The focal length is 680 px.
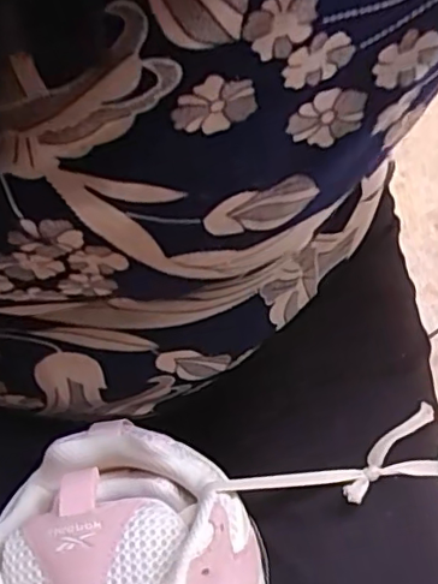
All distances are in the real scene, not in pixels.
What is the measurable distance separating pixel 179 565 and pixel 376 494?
108mm

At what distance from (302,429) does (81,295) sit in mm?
141

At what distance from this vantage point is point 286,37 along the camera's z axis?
21.0 centimetres

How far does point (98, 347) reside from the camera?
1.063ft

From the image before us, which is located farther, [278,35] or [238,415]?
[238,415]

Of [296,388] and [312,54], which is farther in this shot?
[296,388]

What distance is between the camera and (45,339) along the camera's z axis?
0.319m

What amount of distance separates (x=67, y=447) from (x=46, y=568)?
0.205ft

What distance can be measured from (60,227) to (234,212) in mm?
58

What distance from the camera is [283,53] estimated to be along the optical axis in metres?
0.214

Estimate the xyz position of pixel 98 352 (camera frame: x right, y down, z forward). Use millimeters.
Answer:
(-56, 30, 325)

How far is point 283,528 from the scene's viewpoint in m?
0.306

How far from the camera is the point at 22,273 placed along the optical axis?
0.849 ft

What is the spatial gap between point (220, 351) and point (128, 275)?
0.308 feet

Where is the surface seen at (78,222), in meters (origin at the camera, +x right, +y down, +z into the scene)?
(-0.046, -0.021, 0.240)

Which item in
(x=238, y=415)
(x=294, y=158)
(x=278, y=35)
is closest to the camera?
(x=278, y=35)

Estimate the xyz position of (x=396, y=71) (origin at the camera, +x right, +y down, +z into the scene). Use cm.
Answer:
(5.7, -6.7, 23.1)

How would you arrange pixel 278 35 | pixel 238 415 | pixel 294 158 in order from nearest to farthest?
pixel 278 35 < pixel 294 158 < pixel 238 415

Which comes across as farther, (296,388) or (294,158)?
(296,388)

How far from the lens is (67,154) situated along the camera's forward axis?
0.228 metres

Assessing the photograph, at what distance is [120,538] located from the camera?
0.887 ft

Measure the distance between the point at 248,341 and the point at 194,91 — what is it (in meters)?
0.157

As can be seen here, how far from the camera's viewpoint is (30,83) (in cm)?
22.0
